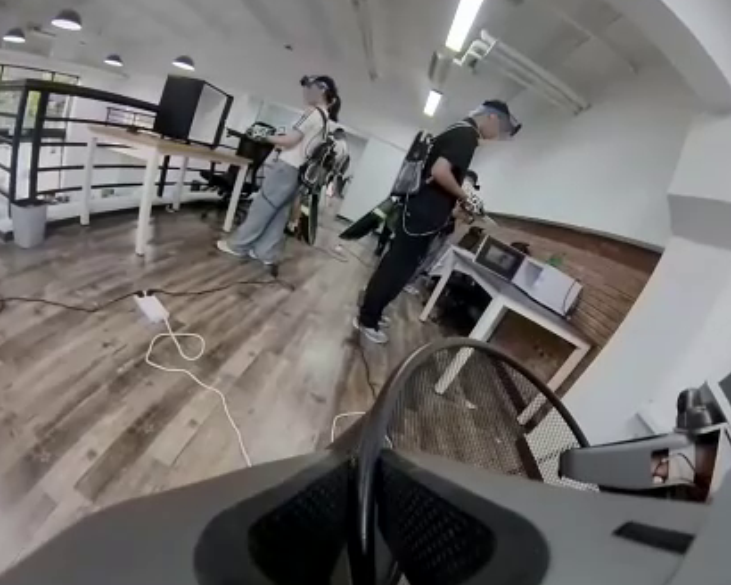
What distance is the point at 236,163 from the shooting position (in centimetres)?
219.1

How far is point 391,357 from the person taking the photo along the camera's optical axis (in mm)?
1774

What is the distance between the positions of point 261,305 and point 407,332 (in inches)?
47.47

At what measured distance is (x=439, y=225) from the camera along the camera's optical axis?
5.219ft

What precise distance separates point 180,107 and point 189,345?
1.787 m

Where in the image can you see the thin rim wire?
(366, 462)

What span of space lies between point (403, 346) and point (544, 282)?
1.086 metres

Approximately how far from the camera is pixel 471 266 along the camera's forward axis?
1.892 meters

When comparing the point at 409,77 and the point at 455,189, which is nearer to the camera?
the point at 455,189

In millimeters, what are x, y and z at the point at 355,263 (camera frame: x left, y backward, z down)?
(129, -3545, -391)

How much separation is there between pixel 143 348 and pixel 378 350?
135.4 centimetres

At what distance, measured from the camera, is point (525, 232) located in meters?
2.775

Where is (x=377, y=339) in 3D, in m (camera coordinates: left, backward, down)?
(-0.083, -1.885, 0.336)

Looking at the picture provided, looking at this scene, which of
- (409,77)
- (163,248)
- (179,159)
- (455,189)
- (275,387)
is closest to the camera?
(275,387)

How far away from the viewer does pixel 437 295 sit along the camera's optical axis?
2.573m

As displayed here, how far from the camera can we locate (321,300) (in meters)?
2.124

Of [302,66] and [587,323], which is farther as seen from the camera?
[302,66]

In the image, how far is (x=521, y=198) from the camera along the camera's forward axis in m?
2.901
